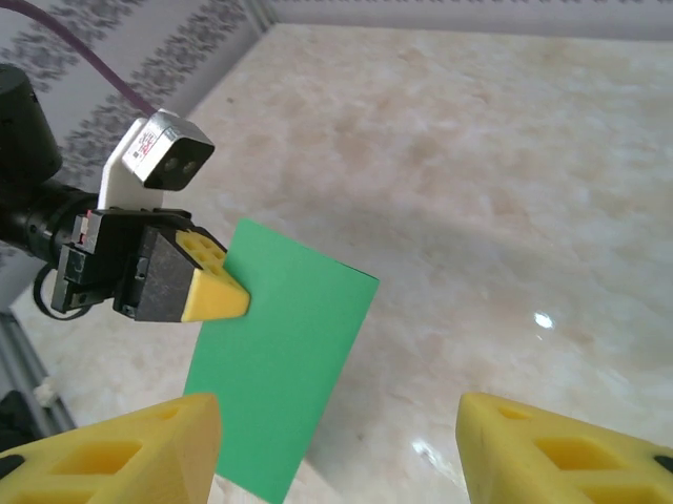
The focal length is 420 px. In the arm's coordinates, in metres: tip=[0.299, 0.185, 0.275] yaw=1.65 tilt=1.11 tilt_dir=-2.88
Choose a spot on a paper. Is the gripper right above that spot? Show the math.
Paper: at (271, 362)
Going straight down, the gripper lands: below the image
Offset right in the image ≈ -0.083 m
Offset up in the image ≈ 0.066 m
Image right, in the arm's axes = (cos(yaw), sin(yaw)) = (cos(1.65), sin(1.65)) = (-0.079, 0.997)
Image up, in the arm's axes = (-sin(yaw), cos(yaw)) = (-0.997, -0.079)
Move = offset right × image right + offset up × image up = -0.083 × (-0.079, 0.997) + 0.066 × (-0.997, -0.079) = (-0.059, -0.088) m
New position = tip + move = (0.299, 0.185) + (-0.059, -0.088) = (0.240, 0.097) m
Distance to move = √((-0.059)² + (-0.088)²) = 0.106 m
Lined up (within 0.02 m)? 0.106 ≥ 0.02, so no
